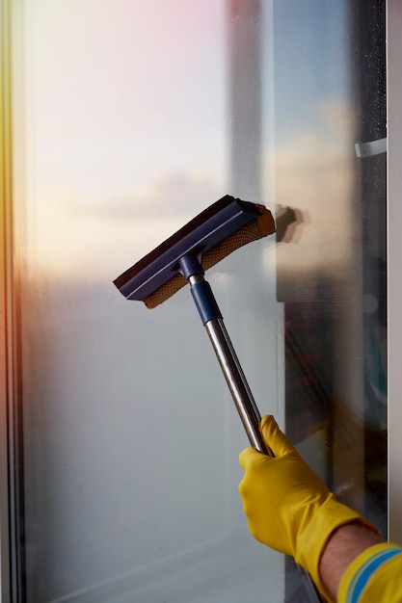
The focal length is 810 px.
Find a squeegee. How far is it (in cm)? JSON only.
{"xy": [191, 270], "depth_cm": 114.8}
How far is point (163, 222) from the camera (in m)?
1.357
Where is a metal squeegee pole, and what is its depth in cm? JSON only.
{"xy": [230, 370], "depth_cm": 109.4}
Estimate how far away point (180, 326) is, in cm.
135.0
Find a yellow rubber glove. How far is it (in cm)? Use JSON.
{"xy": [289, 502], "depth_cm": 102.2}
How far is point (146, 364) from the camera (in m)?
1.393
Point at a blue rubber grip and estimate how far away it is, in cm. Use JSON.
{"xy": [204, 301], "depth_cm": 112.9}
